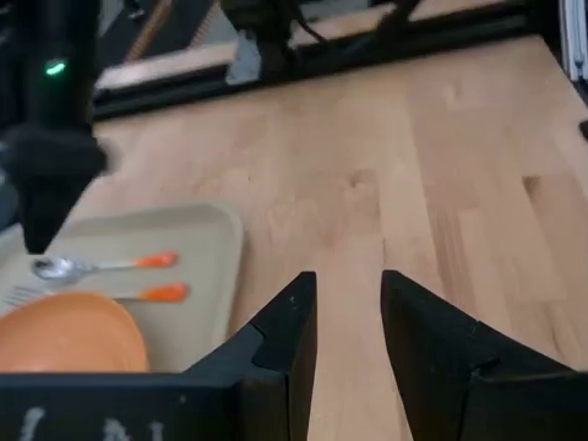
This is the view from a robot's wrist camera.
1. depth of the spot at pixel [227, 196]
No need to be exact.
Depth: 19 in.
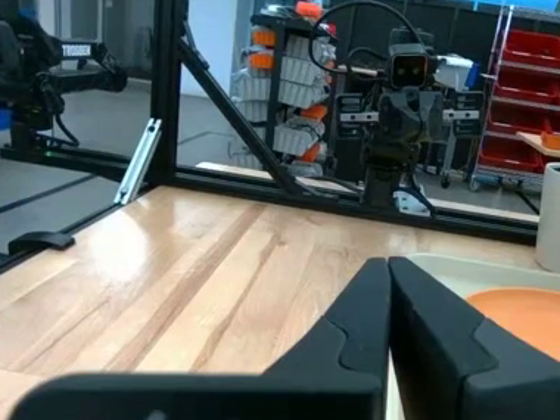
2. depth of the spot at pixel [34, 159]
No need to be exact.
Depth: 33 in.
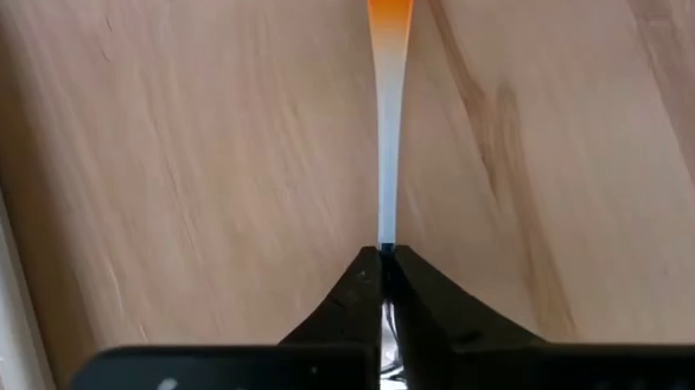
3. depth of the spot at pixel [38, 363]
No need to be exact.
Depth: 4 in.
